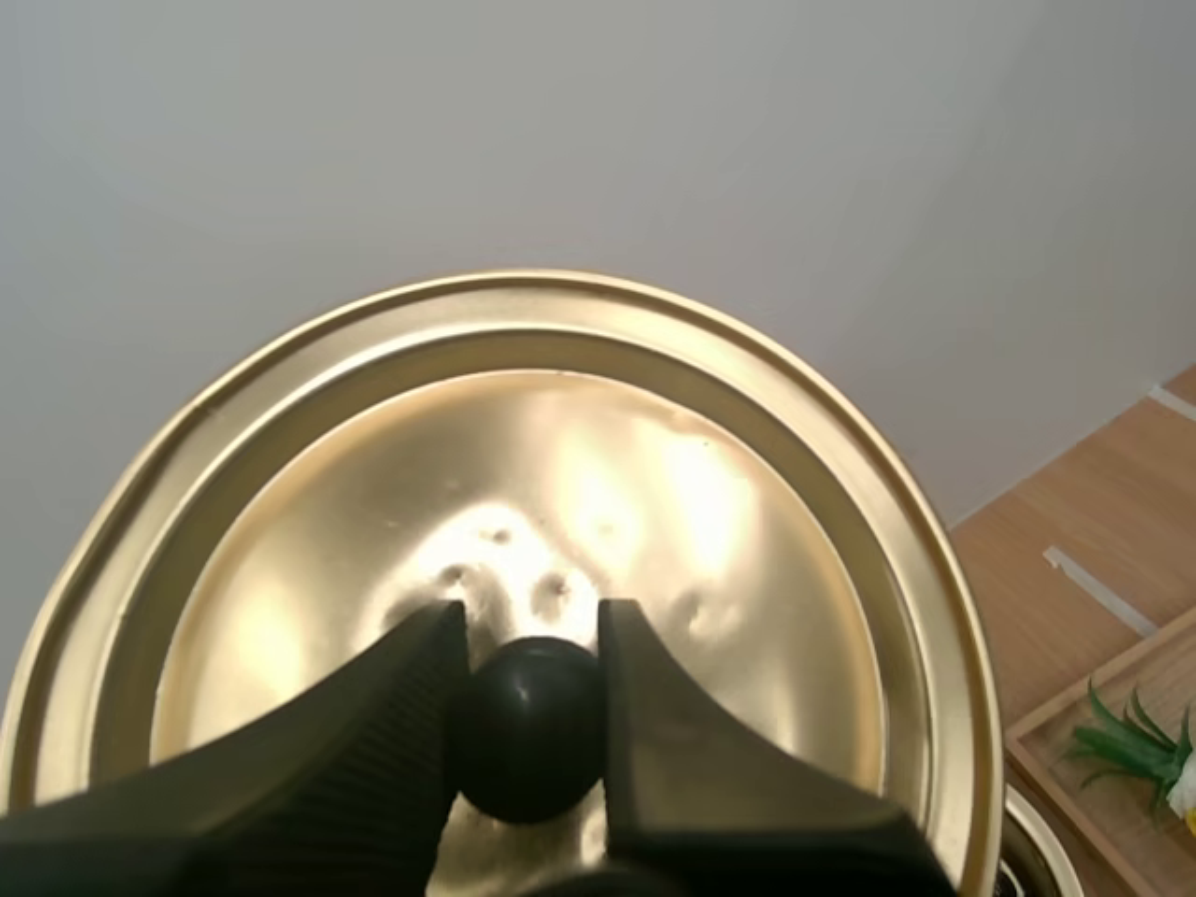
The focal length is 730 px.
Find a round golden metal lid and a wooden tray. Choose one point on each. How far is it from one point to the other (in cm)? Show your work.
Round golden metal lid: pixel (529, 447), depth ≈ 14.6 cm
Wooden tray: pixel (1148, 851), depth ≈ 40.9 cm
Difference in the image plane ≈ 39.5 cm
Depth difference = 40.9 - 14.6 = 26.3 cm
Distance = sqrt(difference in the image plane^2 + depth difference^2) = sqrt(39.5^2 + 26.3^2) = 47.5 cm
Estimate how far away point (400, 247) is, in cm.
28.1
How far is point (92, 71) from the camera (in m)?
0.214
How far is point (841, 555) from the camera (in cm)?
14.2
